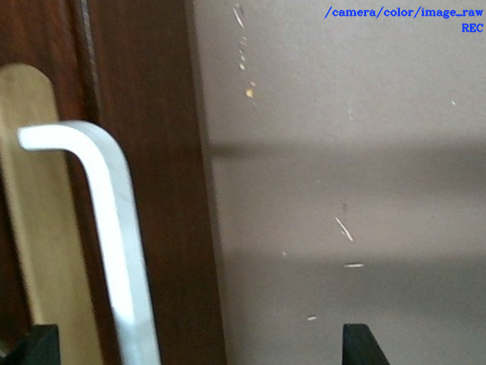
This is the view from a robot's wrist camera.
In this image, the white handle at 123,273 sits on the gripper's left.
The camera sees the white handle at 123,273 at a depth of 16 centimetres.
